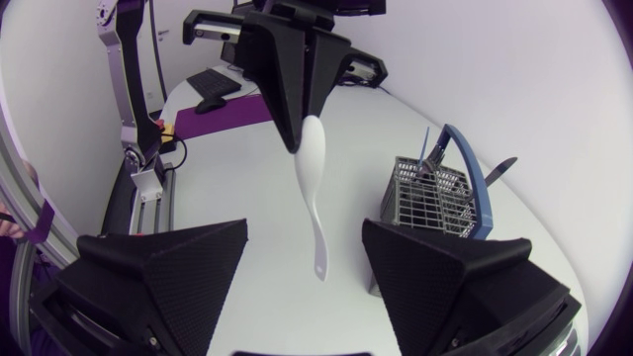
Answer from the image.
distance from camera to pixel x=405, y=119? roughly 76.8 centimeters
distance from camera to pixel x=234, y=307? roughly 27.8 centimeters
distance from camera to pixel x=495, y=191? roughly 48.2 centimeters
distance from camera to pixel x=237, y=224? roughly 9.9 centimeters
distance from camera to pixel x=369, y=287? roughly 31.2 centimeters
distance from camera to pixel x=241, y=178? roughly 49.9 centimeters
